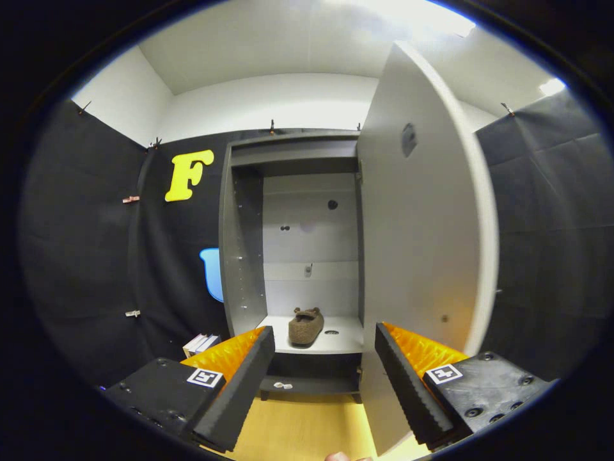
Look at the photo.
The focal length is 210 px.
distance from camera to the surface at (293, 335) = 48cm
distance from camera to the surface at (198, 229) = 102cm
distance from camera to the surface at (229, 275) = 53cm
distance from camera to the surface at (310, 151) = 52cm
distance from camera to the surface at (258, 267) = 72cm
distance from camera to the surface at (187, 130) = 113cm
